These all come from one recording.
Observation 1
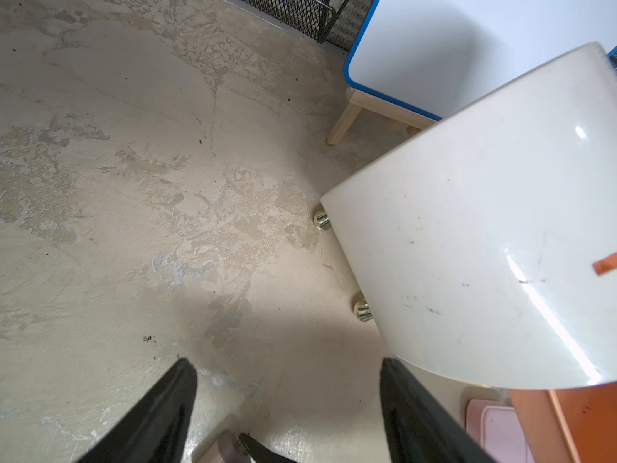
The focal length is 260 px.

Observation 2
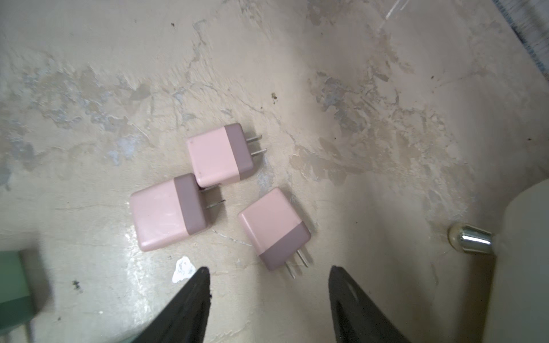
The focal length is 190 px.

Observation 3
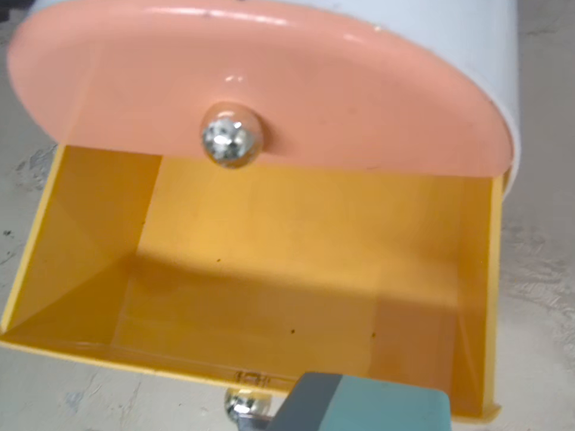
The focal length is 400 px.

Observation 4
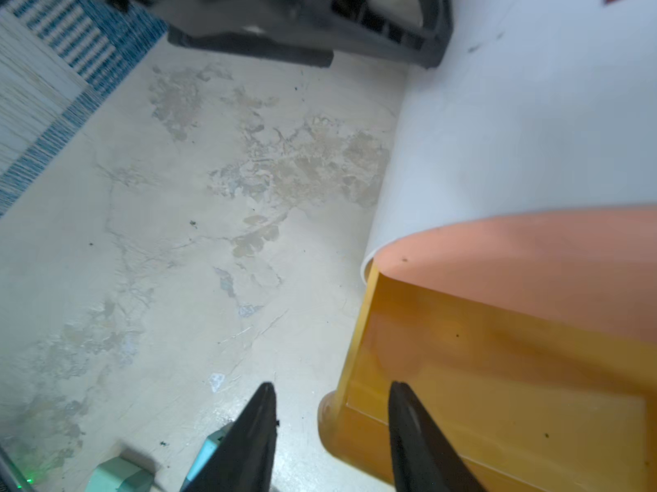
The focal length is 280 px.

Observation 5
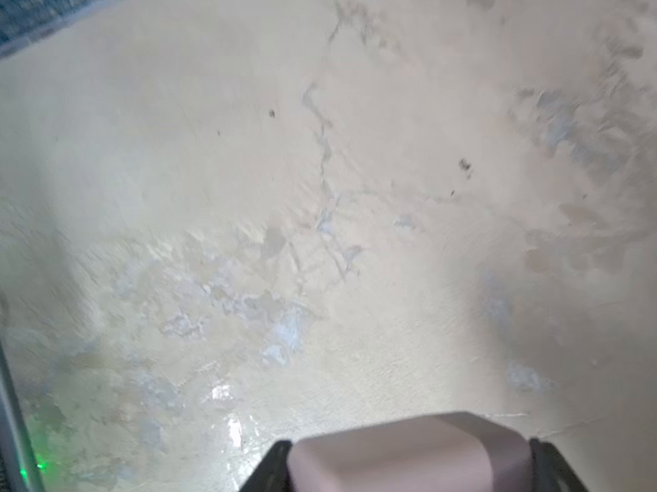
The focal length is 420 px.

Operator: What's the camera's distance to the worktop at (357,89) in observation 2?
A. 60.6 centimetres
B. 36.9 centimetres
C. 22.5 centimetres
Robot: C
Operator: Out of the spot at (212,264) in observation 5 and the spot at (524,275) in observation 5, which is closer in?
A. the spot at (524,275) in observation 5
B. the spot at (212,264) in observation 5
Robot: A
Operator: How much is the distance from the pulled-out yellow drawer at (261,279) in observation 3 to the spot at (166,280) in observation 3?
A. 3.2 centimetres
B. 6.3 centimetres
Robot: B
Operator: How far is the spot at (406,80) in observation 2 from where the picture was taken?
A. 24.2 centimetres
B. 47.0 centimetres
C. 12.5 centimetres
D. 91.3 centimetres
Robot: A
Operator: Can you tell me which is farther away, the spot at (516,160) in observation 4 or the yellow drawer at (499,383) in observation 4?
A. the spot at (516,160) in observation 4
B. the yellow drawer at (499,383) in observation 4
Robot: B
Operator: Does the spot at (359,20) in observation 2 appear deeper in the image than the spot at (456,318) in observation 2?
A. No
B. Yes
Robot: B
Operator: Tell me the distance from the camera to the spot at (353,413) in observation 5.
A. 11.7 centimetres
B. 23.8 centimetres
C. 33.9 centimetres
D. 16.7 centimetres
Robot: B
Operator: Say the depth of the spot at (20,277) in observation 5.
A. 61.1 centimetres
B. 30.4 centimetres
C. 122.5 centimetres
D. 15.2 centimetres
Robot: B
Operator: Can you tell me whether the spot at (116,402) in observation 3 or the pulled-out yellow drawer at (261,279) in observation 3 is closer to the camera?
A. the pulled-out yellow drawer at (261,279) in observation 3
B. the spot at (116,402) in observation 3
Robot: A
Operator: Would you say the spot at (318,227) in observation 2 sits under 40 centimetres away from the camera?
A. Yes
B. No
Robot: A
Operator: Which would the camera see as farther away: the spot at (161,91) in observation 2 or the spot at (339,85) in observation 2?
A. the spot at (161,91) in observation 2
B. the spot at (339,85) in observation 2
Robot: B
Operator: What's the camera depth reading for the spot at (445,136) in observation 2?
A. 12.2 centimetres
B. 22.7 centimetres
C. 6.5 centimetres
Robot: B
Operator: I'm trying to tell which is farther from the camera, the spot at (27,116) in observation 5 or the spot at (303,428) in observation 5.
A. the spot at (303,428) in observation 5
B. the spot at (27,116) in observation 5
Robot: B
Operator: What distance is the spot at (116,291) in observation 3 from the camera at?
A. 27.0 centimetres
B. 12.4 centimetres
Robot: A
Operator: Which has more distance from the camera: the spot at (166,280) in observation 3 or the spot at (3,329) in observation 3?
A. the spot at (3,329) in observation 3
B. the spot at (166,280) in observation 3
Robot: B
